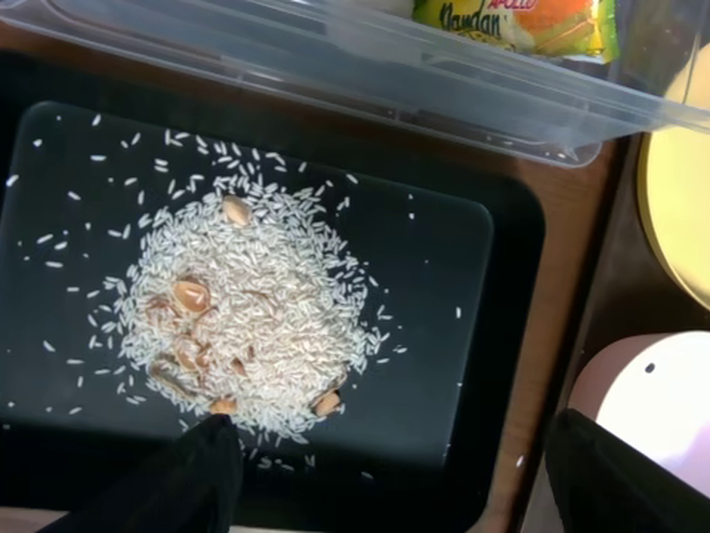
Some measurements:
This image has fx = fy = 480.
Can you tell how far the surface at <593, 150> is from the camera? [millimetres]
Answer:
273
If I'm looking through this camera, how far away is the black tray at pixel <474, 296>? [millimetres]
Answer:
275
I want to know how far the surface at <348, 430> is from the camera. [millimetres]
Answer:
269
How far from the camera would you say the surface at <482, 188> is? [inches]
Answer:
10.0
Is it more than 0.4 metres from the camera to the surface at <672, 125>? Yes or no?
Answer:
no
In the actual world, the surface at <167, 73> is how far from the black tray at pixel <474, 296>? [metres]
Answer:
0.199
